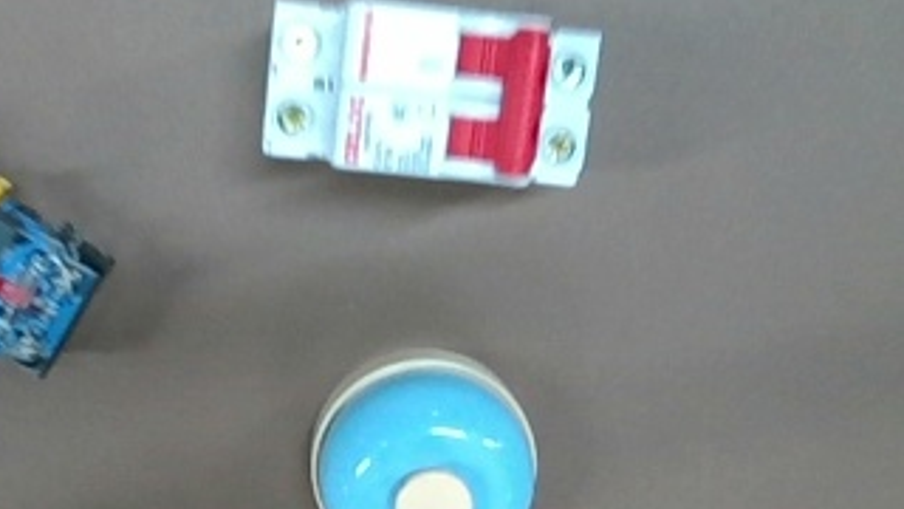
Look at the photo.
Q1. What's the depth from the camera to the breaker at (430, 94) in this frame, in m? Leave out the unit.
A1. 0.235

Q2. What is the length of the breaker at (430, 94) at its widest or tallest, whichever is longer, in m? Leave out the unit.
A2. 0.077

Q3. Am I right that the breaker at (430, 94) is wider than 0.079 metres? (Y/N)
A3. N

